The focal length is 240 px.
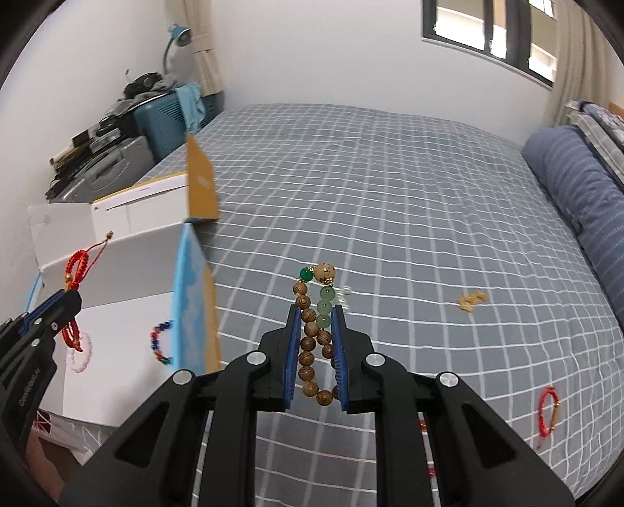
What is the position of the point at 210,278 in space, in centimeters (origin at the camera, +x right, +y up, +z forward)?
(-15.4, -3.5, 31.8)

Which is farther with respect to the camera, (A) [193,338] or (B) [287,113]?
(B) [287,113]

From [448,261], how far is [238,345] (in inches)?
14.05

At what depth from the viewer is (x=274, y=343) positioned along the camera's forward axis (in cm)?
9.0

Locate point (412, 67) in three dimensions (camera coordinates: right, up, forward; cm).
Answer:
(40.2, 80.4, 74.5)

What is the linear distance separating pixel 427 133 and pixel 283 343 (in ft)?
3.134

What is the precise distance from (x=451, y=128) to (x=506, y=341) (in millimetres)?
892

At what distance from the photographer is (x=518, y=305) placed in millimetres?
295

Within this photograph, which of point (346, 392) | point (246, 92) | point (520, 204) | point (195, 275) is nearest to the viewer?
point (346, 392)

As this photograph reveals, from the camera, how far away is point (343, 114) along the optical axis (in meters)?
0.878

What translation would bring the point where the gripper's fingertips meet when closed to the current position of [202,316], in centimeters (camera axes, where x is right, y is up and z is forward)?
(-13.1, -3.3, 11.2)

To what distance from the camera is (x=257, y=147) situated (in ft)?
2.468

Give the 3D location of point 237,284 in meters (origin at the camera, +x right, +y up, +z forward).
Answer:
(-0.120, -0.046, 0.340)

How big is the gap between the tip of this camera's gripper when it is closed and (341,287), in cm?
21.5

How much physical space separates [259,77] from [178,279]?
1148mm

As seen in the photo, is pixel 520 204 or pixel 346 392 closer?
pixel 346 392

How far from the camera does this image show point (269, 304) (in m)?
0.316

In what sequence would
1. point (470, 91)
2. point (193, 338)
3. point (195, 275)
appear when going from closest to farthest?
point (193, 338)
point (195, 275)
point (470, 91)

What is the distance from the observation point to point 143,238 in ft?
0.823

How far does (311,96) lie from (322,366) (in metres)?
1.112

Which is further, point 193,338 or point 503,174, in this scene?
point 503,174

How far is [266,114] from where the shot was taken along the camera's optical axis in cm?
91.9

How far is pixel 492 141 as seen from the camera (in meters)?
0.757

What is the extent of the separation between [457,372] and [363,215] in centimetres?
33.5

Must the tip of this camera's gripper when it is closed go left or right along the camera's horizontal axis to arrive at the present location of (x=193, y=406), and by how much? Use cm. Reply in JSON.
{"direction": "left", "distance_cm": 4.0}

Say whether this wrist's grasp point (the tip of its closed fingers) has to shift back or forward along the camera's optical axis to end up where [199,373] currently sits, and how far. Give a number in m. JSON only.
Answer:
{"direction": "forward", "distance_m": 0.052}

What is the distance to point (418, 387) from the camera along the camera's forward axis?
2.69 inches
